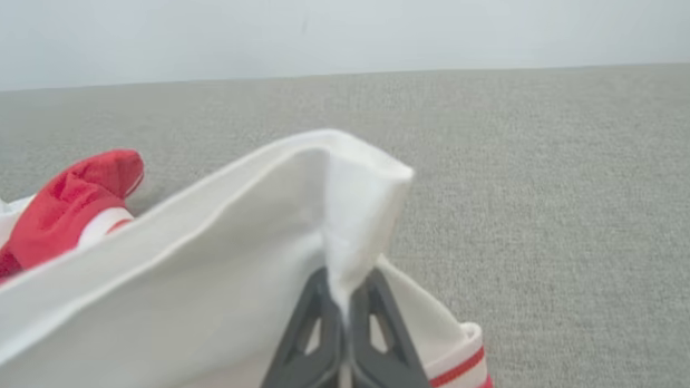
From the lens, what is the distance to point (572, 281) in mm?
222

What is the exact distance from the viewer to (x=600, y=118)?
13.42 inches

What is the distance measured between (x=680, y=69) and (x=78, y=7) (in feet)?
2.003

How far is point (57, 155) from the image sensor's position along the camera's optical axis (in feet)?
1.188

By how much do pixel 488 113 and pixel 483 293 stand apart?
17.1cm

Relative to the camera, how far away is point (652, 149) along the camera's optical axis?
0.302 m

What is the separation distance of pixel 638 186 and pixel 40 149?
366 millimetres

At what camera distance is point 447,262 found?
23.8 centimetres

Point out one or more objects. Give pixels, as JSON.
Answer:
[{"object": "garment", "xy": [42, 349]}]

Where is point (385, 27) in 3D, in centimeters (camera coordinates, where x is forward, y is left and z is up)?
(61.0, -4.4, 17.6)

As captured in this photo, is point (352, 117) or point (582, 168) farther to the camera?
point (352, 117)

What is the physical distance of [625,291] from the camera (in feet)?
0.707

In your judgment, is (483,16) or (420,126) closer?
(420,126)

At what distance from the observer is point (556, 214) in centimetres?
25.9

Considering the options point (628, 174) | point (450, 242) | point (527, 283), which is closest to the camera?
point (527, 283)

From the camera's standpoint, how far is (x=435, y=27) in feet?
1.973

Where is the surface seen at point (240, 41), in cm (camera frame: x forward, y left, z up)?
(64.1, 11.6, 16.8)

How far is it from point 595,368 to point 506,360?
0.032 meters
